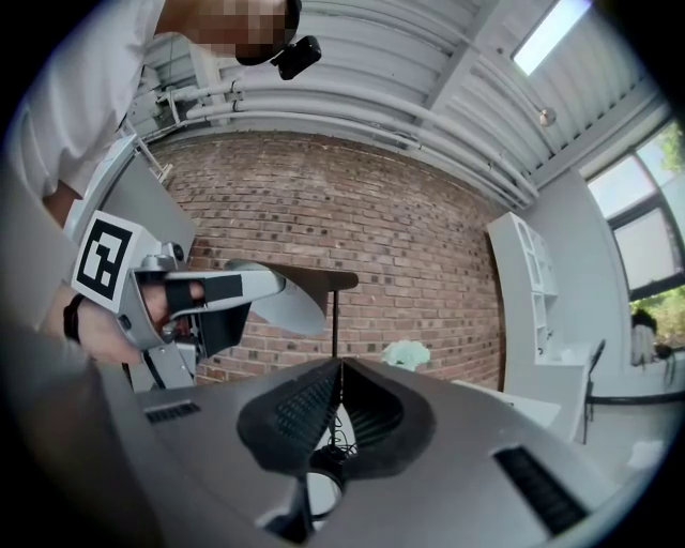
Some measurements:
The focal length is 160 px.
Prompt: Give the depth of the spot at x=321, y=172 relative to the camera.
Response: 972 millimeters

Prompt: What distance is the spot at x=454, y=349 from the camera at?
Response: 845 millimeters

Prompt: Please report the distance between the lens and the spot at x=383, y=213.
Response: 984 millimeters

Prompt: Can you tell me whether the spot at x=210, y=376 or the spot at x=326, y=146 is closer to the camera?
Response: the spot at x=210, y=376

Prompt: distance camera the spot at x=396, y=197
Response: 1053 millimeters

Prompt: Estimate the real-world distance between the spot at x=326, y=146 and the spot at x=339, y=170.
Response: 313 millimeters

